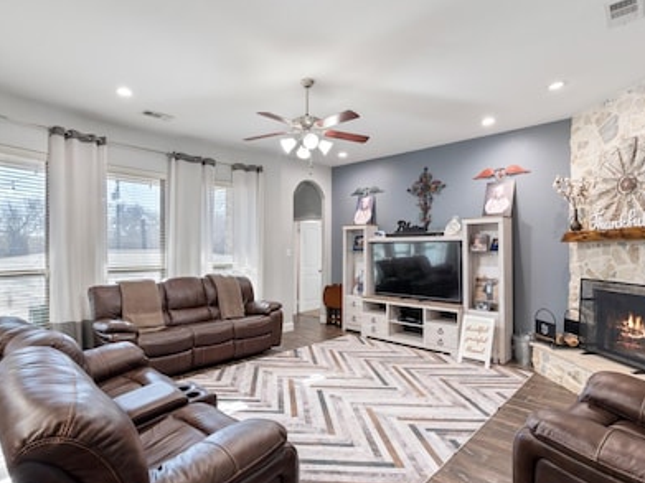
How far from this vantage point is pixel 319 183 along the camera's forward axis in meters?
6.56

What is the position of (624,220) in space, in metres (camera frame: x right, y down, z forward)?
(2.76, -0.19, 3.46)

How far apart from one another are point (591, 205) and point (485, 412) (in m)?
2.40

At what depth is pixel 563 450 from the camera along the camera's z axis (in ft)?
4.95

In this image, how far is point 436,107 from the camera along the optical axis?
12.7 ft

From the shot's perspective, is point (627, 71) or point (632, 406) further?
point (627, 71)

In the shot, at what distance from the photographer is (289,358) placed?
4.33m

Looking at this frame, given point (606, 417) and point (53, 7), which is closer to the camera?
point (606, 417)

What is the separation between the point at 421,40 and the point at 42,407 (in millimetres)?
2890

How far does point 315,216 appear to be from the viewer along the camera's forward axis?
23.8ft

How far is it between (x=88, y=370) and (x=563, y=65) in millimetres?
4109

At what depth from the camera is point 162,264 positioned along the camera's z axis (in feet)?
15.8

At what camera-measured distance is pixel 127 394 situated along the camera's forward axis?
2002 millimetres

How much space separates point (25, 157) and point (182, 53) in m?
2.17

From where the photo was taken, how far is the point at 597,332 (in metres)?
3.67

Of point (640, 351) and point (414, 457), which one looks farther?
point (640, 351)

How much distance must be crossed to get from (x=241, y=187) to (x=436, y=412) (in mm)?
3921

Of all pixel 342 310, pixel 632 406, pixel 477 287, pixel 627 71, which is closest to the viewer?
pixel 632 406

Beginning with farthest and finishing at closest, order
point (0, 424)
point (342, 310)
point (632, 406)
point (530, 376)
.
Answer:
point (342, 310), point (530, 376), point (632, 406), point (0, 424)

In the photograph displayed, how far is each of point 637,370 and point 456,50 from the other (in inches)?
121

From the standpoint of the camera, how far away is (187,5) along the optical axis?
2.26 meters

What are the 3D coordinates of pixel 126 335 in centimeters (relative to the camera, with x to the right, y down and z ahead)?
(-194, 93, 357)

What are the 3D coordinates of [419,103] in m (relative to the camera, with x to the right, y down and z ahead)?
(0.97, -1.38, 3.76)
